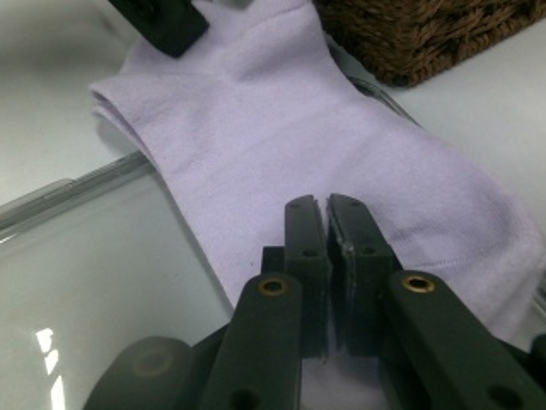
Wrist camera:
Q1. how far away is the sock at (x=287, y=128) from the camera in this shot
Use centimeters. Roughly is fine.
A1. I'd say 13 cm.

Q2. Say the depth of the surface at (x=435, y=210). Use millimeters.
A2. Somewhere near 92 mm.

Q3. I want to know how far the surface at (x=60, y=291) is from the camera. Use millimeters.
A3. The camera is 127 mm from the surface at (x=60, y=291).

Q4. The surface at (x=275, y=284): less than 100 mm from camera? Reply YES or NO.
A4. YES

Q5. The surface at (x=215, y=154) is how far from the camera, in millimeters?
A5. Somewhere near 125 mm.

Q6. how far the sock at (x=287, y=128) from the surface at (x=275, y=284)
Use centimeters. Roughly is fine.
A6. Close to 7 cm.

